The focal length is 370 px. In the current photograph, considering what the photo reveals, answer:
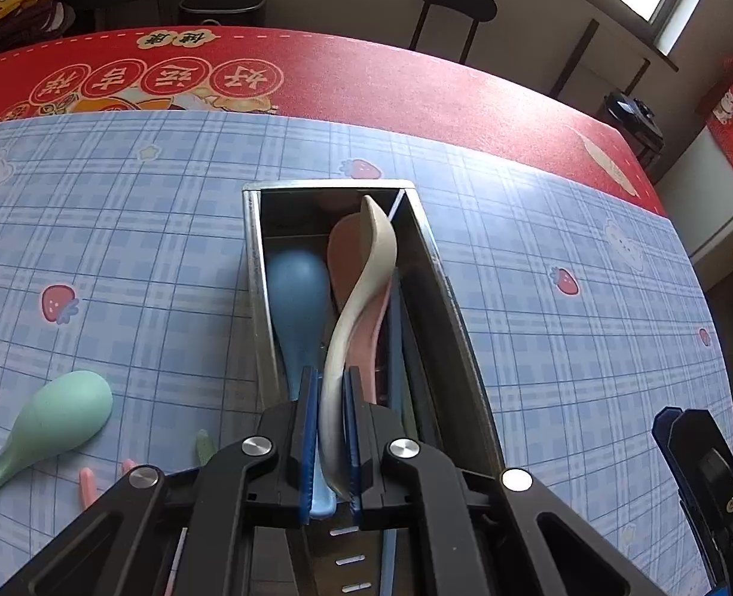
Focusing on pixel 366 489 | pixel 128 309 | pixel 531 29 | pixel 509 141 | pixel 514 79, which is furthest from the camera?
pixel 514 79

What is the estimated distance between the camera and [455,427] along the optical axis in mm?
171

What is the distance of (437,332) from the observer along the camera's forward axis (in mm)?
183

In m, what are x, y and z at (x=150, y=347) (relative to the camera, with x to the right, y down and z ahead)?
(-0.110, 0.027, 0.165)

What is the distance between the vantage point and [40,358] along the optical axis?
0.14m

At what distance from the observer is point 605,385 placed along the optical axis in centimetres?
23.1

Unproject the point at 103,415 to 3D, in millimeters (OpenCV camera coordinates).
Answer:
(-125, 59, 138)

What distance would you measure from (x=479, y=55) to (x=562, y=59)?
0.35 meters

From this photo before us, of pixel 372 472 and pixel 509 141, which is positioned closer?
pixel 372 472

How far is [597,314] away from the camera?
26.1 cm

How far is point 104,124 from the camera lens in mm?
225

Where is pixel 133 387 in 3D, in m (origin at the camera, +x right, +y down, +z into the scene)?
(-0.115, 0.047, 0.153)

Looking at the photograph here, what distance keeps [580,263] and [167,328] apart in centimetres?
31.7

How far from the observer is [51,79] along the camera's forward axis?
238 mm

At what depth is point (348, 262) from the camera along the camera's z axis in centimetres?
20.0

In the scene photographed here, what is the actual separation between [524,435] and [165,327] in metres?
0.21

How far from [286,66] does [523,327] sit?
0.33 meters

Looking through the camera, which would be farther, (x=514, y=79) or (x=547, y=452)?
(x=514, y=79)

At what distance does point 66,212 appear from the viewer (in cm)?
18.2

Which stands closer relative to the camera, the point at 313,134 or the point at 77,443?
the point at 77,443

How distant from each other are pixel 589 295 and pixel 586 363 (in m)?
0.07

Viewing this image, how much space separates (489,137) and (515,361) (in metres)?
0.24

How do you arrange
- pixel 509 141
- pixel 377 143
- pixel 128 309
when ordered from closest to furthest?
pixel 128 309, pixel 377 143, pixel 509 141
